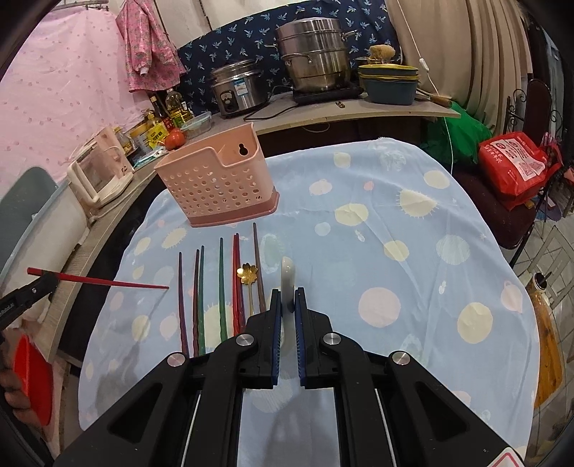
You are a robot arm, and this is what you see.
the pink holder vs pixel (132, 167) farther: pixel (132, 167)
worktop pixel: (359, 251)
